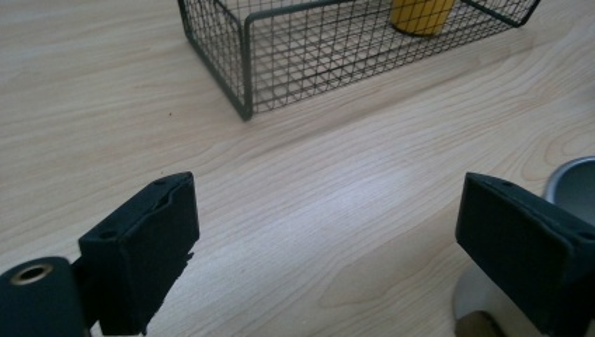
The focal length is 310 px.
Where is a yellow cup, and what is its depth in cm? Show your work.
Pixel: (423, 16)
Endpoints: (389, 18), (446, 18)
Apparent size = 446 − 389 = 57 px
Physical size ≈ 6.0 cm
Distance = focal length × physical size / apparent size = 310 × 6.0 / 57 = 32.6 cm
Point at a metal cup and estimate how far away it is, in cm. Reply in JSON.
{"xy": [571, 187], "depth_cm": 12.0}
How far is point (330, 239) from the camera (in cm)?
18.1
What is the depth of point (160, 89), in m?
0.258
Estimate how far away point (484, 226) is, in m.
0.080
